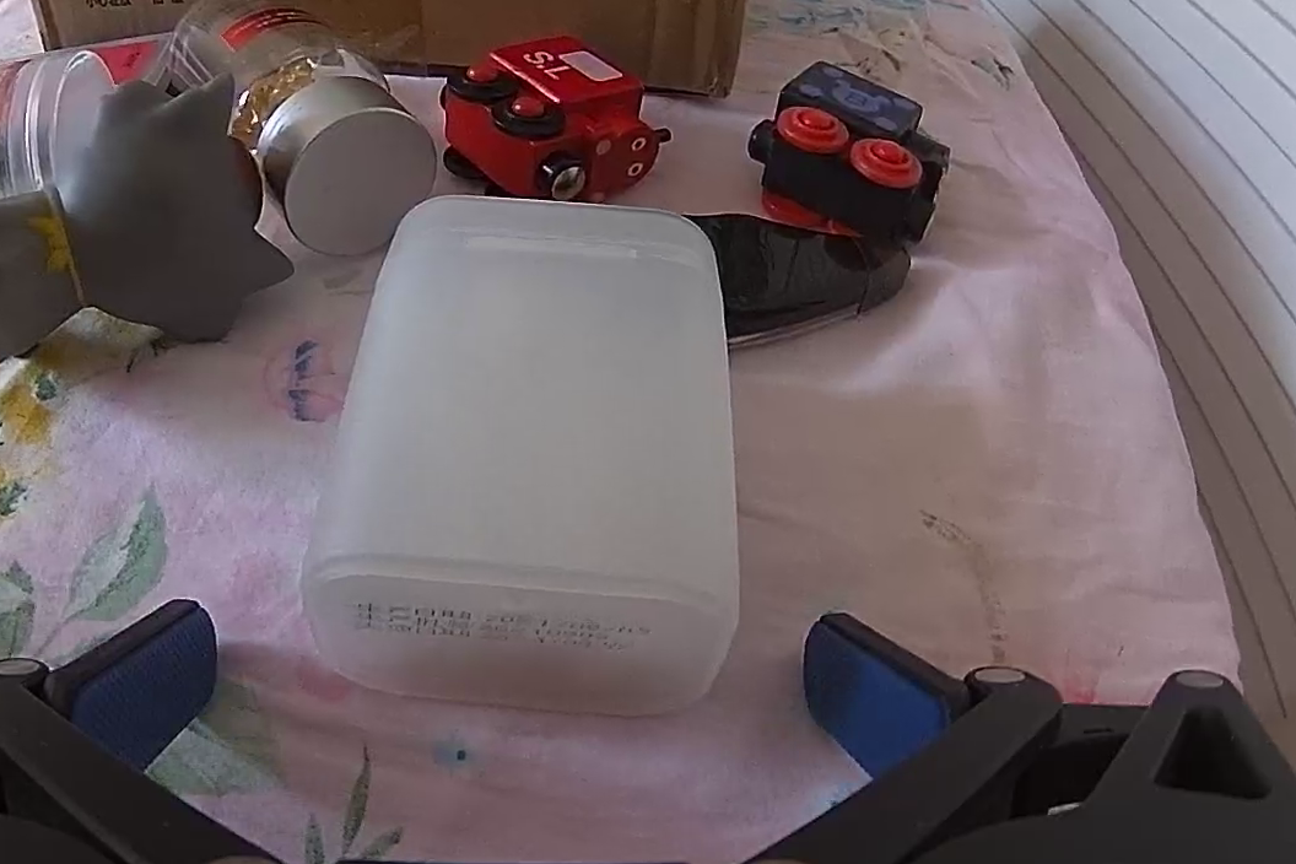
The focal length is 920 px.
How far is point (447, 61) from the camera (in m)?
0.28
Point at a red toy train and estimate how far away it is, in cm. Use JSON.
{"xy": [540, 119], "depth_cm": 21.6}
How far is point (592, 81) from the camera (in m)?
0.23
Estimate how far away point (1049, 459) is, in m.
0.18
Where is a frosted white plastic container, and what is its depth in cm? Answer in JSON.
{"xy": [527, 507], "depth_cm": 12.6}
